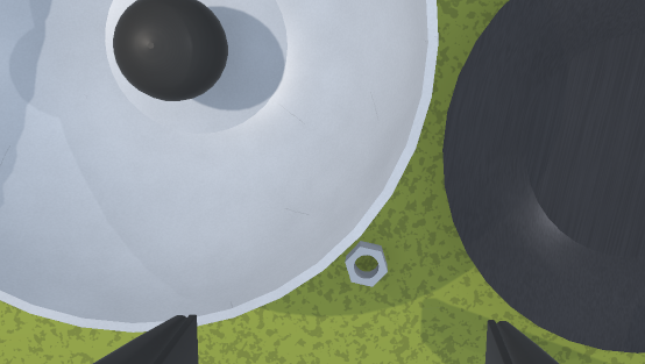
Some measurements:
| straight-line distance the ball at (x=170, y=47) to the nut at (x=364, y=276) | 4.8 inches |
| more distant of the ball at (x=170, y=47) / the spot at pixel (x=111, y=143) | the spot at pixel (x=111, y=143) |
| the bowl at (x=117, y=163) camera range | 9.4 inches |
| camera proximity the spot at pixel (x=94, y=312) vs the spot at pixel (x=252, y=55) | the spot at pixel (x=94, y=312) |
| measured depth of the nut at (x=364, y=276) | 9.6 inches |
| nearer the camera, the spot at pixel (x=402, y=257) or the spot at pixel (x=257, y=249) | the spot at pixel (x=257, y=249) |
| viewer distance to the spot at pixel (x=309, y=2) | 8.8 inches |
| the spot at pixel (x=56, y=235) distance from viewpoint | 8.5 inches |
